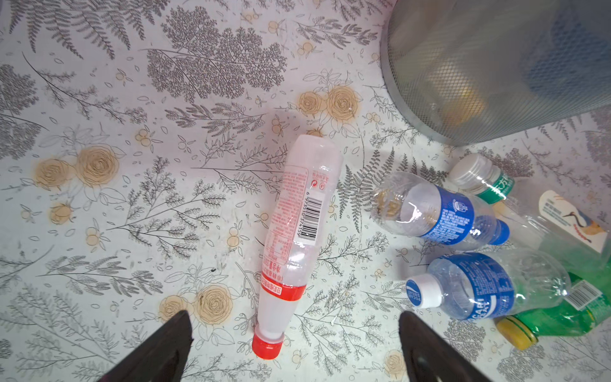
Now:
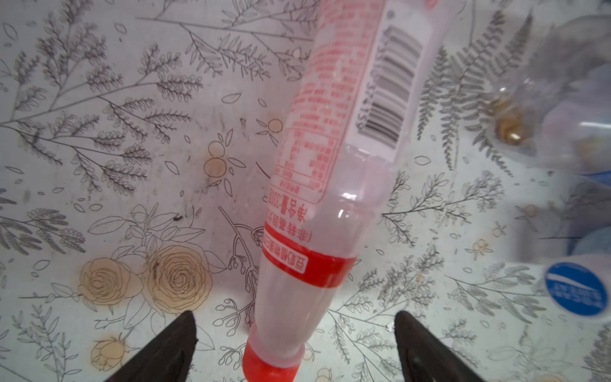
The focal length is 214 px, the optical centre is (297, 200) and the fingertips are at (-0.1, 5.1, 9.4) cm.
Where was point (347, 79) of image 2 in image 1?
[293, 216]
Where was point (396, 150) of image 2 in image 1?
[316, 240]
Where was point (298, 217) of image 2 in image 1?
[276, 270]
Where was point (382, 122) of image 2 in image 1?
[307, 232]
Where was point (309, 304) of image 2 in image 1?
[285, 310]
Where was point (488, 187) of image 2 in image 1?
[380, 240]
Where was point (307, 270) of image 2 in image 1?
[282, 293]
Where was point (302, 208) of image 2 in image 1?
[278, 267]
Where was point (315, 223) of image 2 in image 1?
[284, 273]
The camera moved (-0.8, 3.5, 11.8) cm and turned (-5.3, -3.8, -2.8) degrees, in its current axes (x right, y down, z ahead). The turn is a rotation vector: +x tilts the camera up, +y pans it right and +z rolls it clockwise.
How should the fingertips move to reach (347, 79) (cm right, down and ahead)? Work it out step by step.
Same point in image 1: (293, 216)
Lens distortion: small
With the camera's turn undone = (293, 216) rotated by (5.3, 3.8, 2.8) degrees = (307, 196)
Parallax in y = 196 - 79 = 117 px
Pixels from centre = 196 - 200 = -4 px
Depth = (focal length · move down - pixels from centre · move ahead) / parallax = (214 · 3.5 - (-4) · 11.8) / 117 = (749 - (-47.2)) / 117 = 796.2 / 117 = 6.8 cm
Right of the camera ≈ 1.6 cm
Down from the camera ≈ -3.6 cm
From the fingertips = (right, down, depth) - fingertips = (1.6, -3.6, 6.8) - (-0.1, 5.1, 9.4) = (1.7, -8.7, -2.6) cm
Between the fingers? no
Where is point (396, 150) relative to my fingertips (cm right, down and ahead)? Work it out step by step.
Same point in image 1: (316, 240)
Lens distortion: small, but non-square pixels can throw off triangulation
Estimated depth ≈ 8.0 cm
Right of the camera = (x - centre x) · depth / focal length = (396 - 297) · 8.0 / 214 = 3.7 cm
Down from the camera = (y - centre y) · depth / focal length = (150 - 200) · 8.0 / 214 = -1.9 cm
From the fingertips = (right, down, depth) - fingertips = (3.7, -1.9, 8.0) - (-0.1, 5.1, 9.4) = (3.8, -7.0, -1.4) cm
Between the fingers? no
